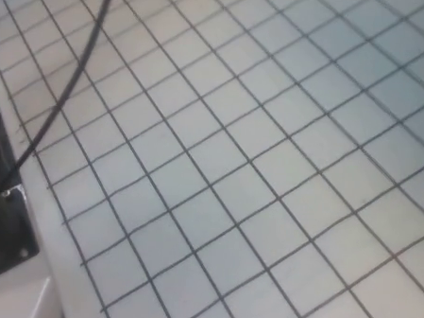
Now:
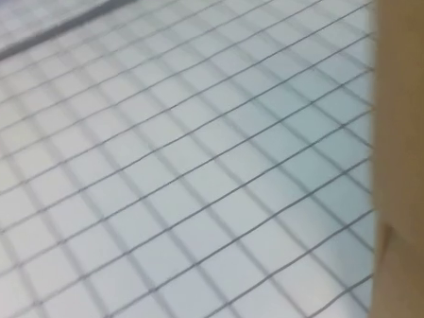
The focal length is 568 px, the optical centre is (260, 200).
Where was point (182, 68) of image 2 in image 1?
out of view
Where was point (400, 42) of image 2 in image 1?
out of view
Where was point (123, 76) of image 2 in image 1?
out of view
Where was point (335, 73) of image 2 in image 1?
out of view
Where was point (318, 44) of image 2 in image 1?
out of view
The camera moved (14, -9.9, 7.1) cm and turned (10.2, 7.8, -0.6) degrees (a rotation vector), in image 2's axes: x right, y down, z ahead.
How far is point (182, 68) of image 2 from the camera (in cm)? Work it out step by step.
Same point in image 1: out of view, so can't triangulate
Depth ≈ 66.3 cm
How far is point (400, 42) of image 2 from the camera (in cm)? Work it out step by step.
Same point in image 1: out of view, so can't triangulate
Depth ≈ 19.9 cm
